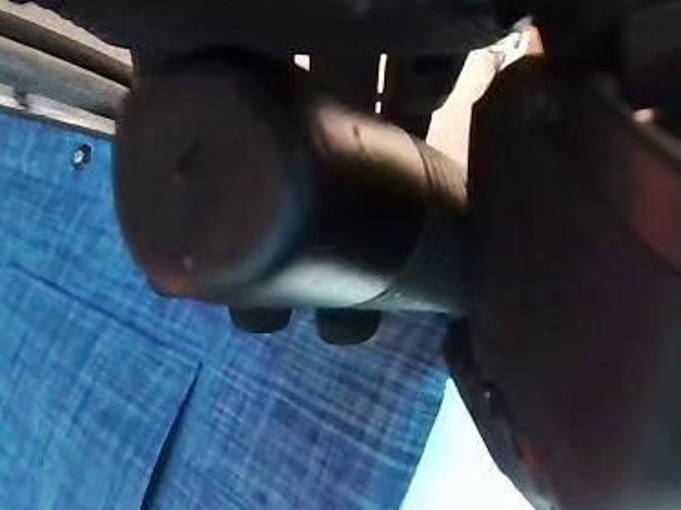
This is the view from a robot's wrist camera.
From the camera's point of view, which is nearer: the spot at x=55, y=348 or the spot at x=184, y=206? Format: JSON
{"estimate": "spot at x=184, y=206"}

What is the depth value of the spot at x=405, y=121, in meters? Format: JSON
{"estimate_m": 0.125}

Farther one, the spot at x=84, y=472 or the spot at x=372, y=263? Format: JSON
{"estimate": "spot at x=84, y=472"}

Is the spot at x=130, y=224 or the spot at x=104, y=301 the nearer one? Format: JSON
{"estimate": "spot at x=130, y=224"}

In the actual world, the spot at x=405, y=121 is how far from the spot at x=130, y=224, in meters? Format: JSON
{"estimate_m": 0.071}

